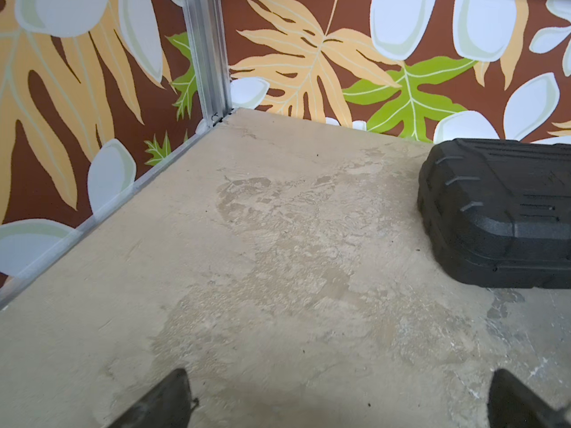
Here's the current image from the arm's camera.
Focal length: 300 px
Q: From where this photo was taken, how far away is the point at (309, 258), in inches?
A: 10.2 inches
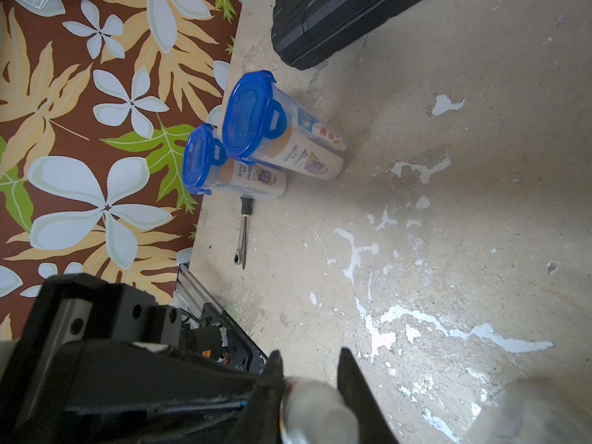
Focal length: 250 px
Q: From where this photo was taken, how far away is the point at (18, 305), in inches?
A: 21.4 inches
